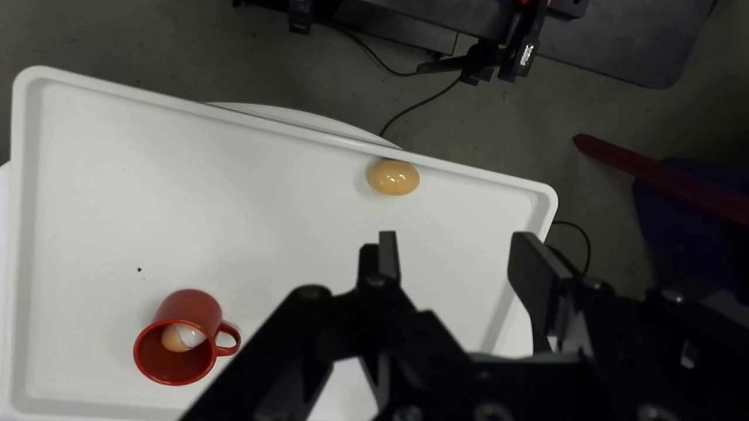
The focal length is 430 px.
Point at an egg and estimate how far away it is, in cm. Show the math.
Pixel: (394, 176)
Edge pixels: (368, 177), (419, 177)
Size in the image = 419 − 368 = 51 px
Real size ≈ 6.5 cm
Distance = focal length × real size / size in the image = 430 × 6.5 / 51 = 54.8 cm
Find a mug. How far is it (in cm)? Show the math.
Pixel: (191, 309)
Edge pixels: (158, 309), (206, 373)
Size in the image = √((206 − 158)² + (373 − 309)²) = 80 px
Real size ≈ 10.4 cm
Distance = focal length × real size / size in the image = 430 × 10.4 / 80 = 55.9 cm
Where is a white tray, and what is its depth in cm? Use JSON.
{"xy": [214, 196], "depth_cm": 54.8}
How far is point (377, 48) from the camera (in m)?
1.301
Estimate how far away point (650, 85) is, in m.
0.460
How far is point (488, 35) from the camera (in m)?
0.425
